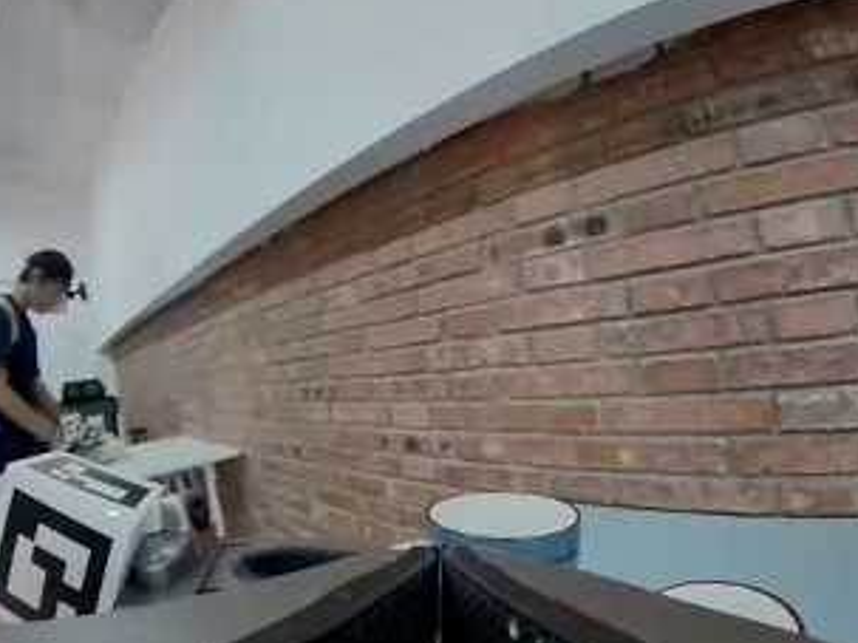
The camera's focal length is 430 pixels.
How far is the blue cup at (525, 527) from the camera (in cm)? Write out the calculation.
Actual size ≈ 7.3 cm
Edges: (428, 515), (580, 534)
Size in pixels = sqrt((580 - 428)^2 + (534 - 515)^2) = 153 px
Distance from the camera = focal length * actual size / size in pixels = 430 * 7.3 / 153 = 20.5 cm
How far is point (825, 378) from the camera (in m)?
0.423
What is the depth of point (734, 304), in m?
0.494
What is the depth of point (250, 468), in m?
1.474
